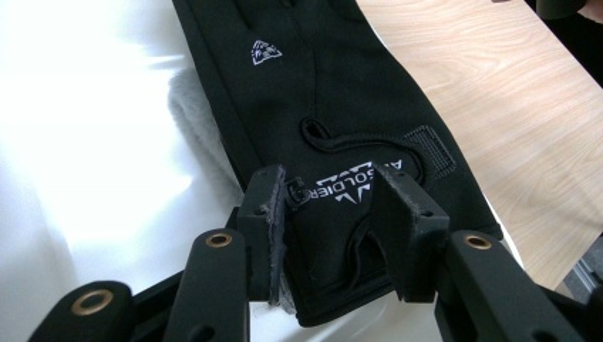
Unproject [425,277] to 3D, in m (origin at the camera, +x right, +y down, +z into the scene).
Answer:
(0.031, 0.026, 0.077)

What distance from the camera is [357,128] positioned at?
14.2cm

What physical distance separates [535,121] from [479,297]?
0.44 metres

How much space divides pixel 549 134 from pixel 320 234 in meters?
0.41

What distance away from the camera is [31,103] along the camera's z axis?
7.36 inches

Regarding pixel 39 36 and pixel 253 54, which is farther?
pixel 39 36

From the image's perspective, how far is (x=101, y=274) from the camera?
0.546ft

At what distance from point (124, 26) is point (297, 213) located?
0.20 m

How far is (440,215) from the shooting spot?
0.07 metres

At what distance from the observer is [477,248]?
0.07 meters

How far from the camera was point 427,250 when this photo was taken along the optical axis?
0.07 m

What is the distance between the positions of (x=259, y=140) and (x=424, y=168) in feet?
0.24

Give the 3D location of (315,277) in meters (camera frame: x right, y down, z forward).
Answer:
(0.005, 0.042, 0.124)

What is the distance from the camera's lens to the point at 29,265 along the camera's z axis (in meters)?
0.15

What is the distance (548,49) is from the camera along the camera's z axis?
0.49 metres

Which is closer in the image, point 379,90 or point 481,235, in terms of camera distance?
point 481,235

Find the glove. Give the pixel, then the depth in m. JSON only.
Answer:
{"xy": [320, 91], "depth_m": 0.147}

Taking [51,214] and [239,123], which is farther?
[51,214]
